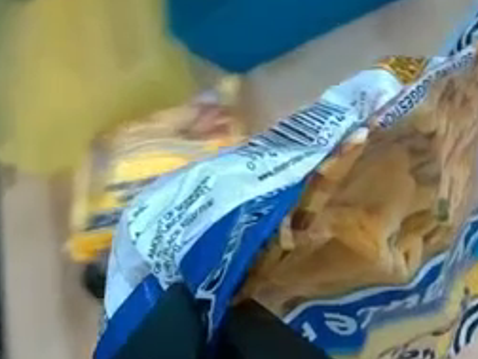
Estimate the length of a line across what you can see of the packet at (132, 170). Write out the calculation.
True size ≈ 16.2 cm
Edges: (71, 222), (240, 81)
Size in pixels = √((240 - 71)² + (222 - 81)²) = 220 px
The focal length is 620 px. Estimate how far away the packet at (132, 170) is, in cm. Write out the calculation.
Distance from the camera = focal length × true size / size in pixels = 620 × 16.2 / 220 = 45.7 cm
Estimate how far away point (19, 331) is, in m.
0.520
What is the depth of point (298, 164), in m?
0.112
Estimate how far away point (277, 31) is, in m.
0.429
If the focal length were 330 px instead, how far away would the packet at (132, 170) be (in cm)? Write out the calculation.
Distance from the camera = focal length × true size / size in pixels = 330 × 16.2 / 220 = 24.3 cm
